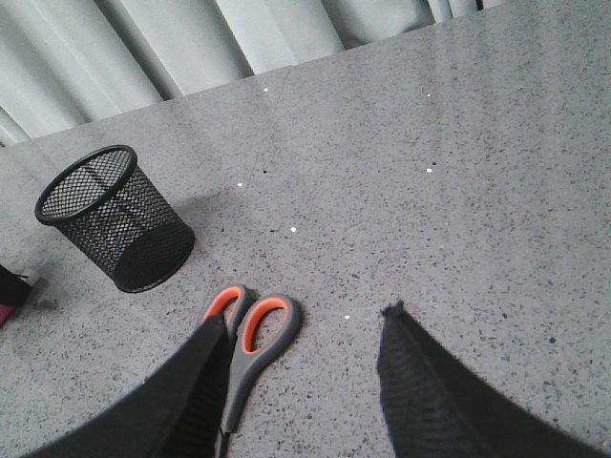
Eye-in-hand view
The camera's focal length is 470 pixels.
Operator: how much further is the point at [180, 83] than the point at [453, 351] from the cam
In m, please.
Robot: 0.420 m
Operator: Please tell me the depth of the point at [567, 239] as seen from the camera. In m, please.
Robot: 0.287 m
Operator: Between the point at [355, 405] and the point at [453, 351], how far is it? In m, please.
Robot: 0.063 m
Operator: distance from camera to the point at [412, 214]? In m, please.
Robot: 0.351 m
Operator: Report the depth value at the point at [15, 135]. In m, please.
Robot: 0.805 m
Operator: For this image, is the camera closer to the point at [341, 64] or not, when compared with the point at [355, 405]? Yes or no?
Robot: no
